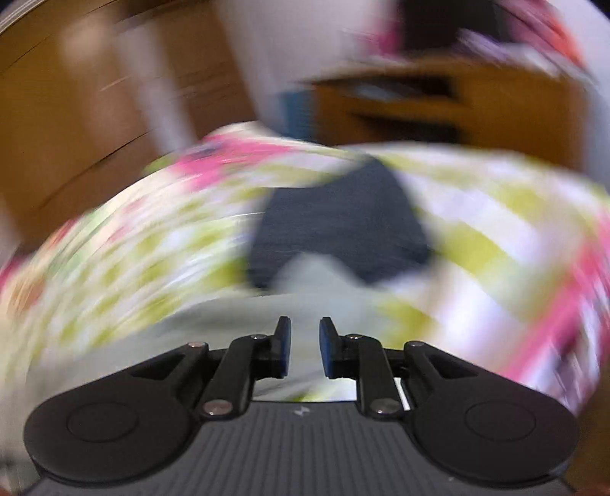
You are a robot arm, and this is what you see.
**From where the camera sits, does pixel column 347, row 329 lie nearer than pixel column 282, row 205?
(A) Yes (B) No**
(A)

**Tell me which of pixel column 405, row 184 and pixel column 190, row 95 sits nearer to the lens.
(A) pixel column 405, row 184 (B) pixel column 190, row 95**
(A)

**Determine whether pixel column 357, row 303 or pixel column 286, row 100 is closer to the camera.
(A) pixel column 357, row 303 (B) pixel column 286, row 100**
(A)

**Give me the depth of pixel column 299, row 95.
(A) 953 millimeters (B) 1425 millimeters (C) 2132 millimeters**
(C)

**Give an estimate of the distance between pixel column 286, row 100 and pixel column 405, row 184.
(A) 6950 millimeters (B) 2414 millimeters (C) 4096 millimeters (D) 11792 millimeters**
(B)

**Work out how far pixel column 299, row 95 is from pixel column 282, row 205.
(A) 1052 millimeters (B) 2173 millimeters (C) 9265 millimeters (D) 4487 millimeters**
(B)

